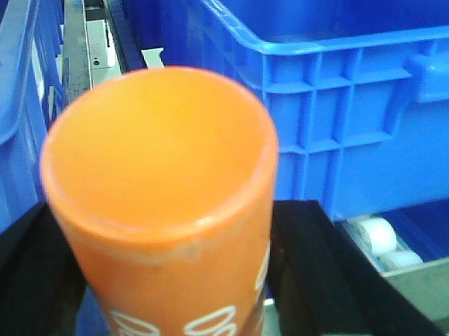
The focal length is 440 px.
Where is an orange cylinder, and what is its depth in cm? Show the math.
Location: (158, 168)
Edge pixels: (48, 202), (272, 202)
Apparent size = 272 − 48 = 224 px
Real size ≈ 4.0 cm
Depth = focal length × real size / apparent size = 440 × 4.0 / 224 = 7.9 cm
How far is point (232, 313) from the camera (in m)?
0.088
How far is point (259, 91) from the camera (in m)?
0.284
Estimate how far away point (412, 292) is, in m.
0.314
